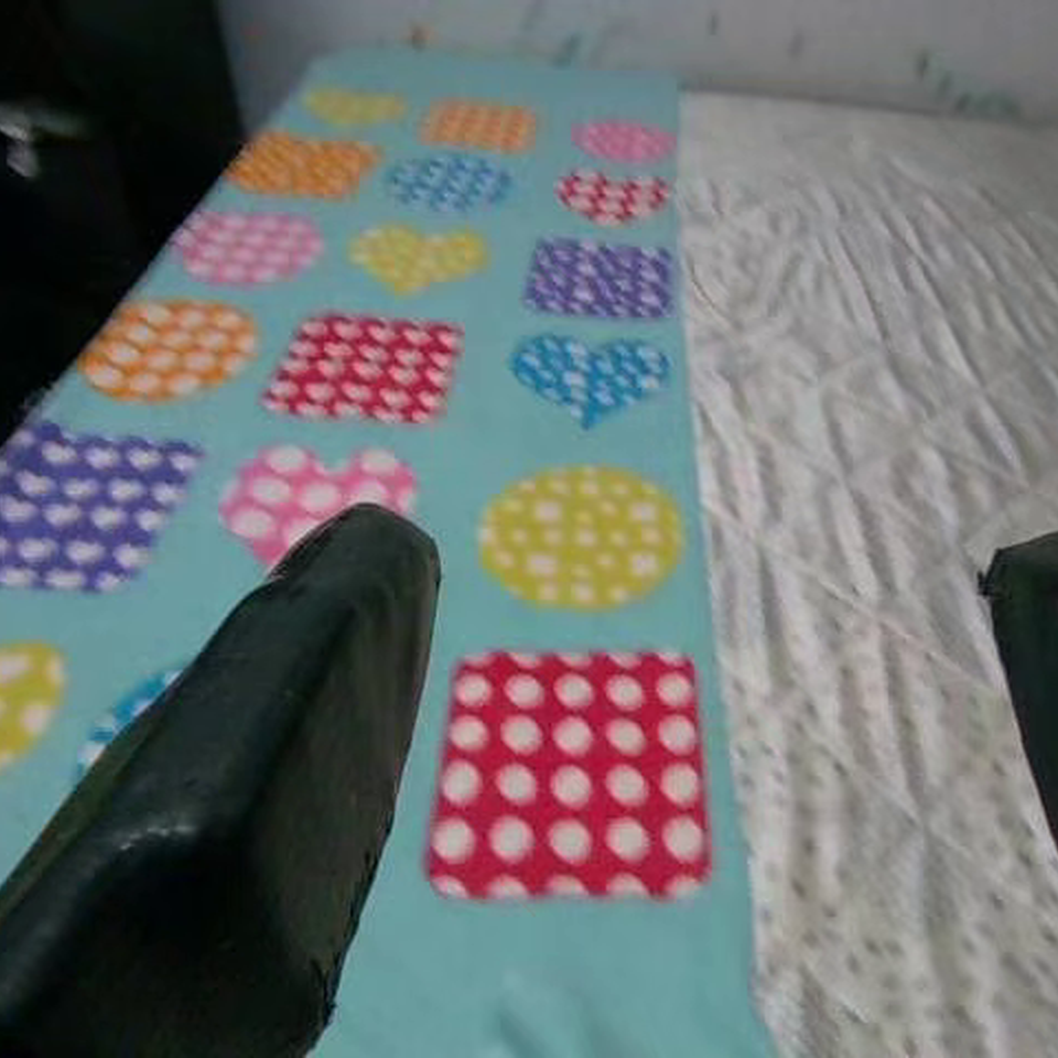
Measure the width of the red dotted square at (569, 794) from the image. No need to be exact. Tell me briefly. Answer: My estimate is 13 centimeters.
